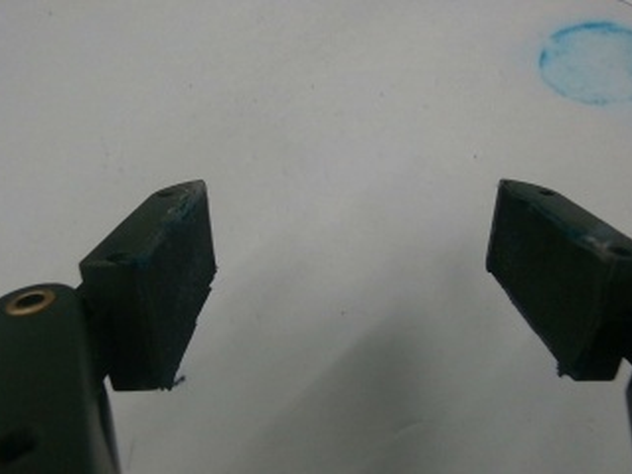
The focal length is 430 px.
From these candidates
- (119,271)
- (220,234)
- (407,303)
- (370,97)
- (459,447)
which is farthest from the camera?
(370,97)

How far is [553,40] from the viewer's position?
17.9 centimetres

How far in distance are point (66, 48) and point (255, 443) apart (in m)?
0.269

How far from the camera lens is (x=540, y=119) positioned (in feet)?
0.522

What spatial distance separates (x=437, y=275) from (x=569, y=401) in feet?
0.163

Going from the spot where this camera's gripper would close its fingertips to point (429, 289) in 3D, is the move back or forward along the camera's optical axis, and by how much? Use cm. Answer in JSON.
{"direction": "forward", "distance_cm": 2.8}

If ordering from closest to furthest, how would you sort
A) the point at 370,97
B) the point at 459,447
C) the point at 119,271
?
the point at 119,271 < the point at 459,447 < the point at 370,97

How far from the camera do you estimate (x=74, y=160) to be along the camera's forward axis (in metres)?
0.210

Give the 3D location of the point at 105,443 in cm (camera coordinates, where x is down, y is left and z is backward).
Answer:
(2.6, 2.6, -5.4)

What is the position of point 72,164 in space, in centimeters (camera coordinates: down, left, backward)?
(-3.5, 11.7, -20.8)

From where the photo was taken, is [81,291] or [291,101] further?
[291,101]

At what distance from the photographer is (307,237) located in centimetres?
15.6

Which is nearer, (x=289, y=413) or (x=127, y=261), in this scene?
(x=127, y=261)

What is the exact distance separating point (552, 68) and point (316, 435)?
0.166 metres

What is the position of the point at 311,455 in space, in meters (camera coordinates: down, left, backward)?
(0.060, 0.001, -0.118)

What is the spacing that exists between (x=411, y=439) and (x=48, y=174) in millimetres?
199

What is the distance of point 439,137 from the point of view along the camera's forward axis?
0.166 metres

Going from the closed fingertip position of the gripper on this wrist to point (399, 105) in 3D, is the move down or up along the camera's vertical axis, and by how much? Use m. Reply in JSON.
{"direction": "up", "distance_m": 0.051}

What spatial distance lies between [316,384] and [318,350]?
10 mm

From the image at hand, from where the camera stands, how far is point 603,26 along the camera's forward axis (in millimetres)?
176

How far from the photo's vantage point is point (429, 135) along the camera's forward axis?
16.8 cm

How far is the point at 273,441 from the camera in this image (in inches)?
4.81

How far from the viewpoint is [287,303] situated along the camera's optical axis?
14.4 centimetres

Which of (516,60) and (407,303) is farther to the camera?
(516,60)

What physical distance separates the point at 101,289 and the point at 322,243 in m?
0.088

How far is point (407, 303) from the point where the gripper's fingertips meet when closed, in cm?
4.2

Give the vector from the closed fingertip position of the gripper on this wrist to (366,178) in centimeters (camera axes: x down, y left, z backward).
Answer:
(-1.8, -1.1, -5.6)
